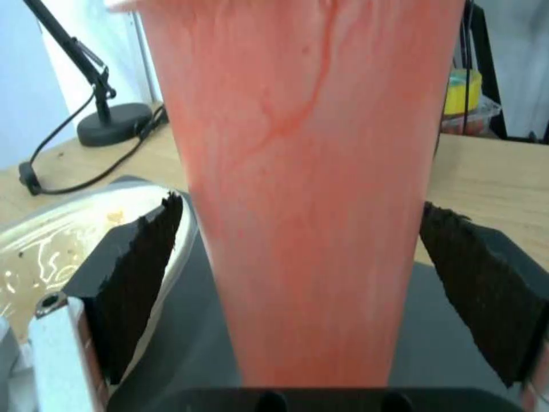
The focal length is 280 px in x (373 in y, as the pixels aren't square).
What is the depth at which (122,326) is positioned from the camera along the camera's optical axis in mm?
79

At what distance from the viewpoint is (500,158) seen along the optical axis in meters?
0.358

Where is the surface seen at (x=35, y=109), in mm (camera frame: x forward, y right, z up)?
(839, -726, 227)

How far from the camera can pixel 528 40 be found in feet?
6.668

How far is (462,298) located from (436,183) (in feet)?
0.890

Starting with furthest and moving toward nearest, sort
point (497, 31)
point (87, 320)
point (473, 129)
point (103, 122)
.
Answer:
point (497, 31) > point (473, 129) > point (103, 122) > point (87, 320)

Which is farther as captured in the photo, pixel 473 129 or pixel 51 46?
pixel 51 46

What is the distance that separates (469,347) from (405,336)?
0.040 meters

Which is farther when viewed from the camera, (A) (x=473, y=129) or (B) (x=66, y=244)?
(A) (x=473, y=129)

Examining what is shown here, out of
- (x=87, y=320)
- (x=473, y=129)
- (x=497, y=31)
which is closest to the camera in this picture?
(x=87, y=320)

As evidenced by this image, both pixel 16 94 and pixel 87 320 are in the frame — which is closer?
pixel 87 320

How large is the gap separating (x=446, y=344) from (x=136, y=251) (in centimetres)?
19.9

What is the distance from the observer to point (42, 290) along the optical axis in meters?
0.202

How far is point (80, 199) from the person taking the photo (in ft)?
0.726

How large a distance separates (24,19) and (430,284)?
110.5 cm

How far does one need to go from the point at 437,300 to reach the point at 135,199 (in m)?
0.243

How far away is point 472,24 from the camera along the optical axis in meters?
1.751

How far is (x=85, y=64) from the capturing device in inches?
21.42

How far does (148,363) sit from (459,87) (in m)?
0.684

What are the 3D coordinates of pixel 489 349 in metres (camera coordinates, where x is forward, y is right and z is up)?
(0.085, 0.066, -0.033)

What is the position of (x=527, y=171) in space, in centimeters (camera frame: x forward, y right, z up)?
(33.1, 30.2, 3.3)

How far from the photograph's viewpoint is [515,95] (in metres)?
2.177

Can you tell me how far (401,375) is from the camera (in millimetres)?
176
